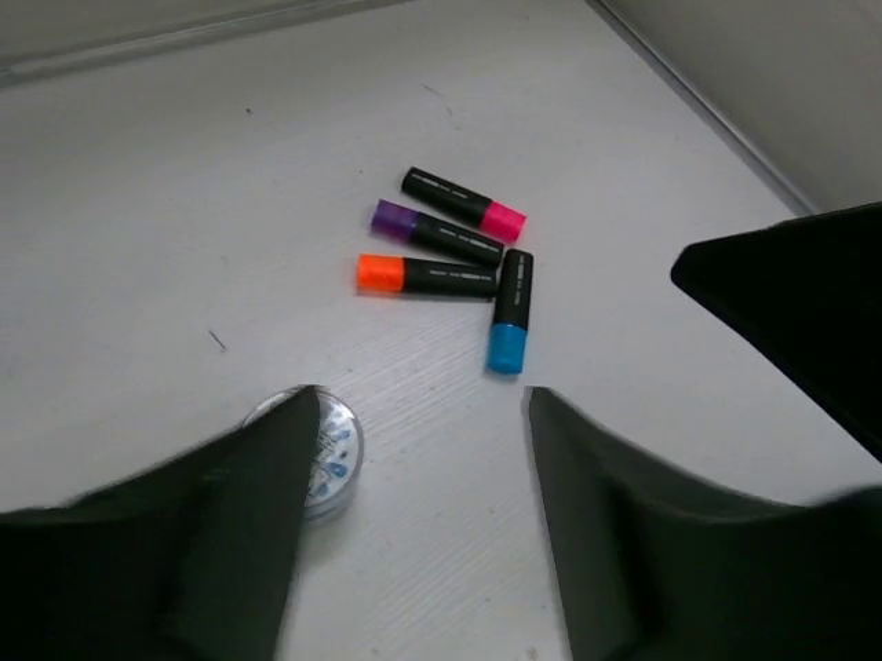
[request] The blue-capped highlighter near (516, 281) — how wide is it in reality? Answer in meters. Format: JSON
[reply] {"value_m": 0.024}
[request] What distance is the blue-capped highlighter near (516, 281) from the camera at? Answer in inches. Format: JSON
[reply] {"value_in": 16.2}
